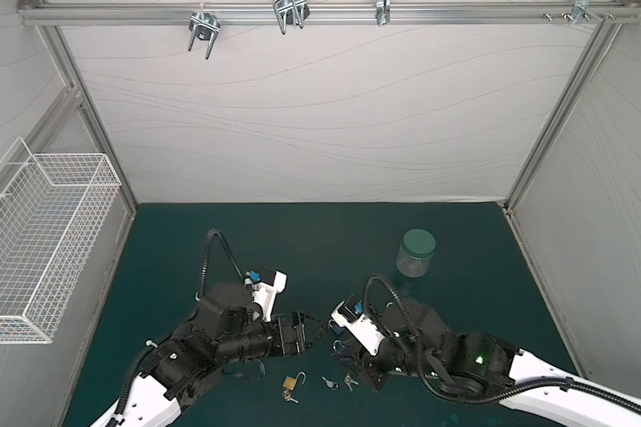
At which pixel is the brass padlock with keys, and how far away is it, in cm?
(289, 384), 87.5 cm
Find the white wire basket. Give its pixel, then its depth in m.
(10, 265), 0.698 m
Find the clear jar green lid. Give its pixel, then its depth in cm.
(413, 258), 102.7 cm
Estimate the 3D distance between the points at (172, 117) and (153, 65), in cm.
13.4
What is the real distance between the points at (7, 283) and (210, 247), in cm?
39.5
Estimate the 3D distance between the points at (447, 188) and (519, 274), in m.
0.324
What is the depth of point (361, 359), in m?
0.625
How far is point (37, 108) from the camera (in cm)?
83.4
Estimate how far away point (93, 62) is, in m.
0.920
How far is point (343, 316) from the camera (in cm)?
62.8
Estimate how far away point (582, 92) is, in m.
0.965
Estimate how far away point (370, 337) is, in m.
0.628
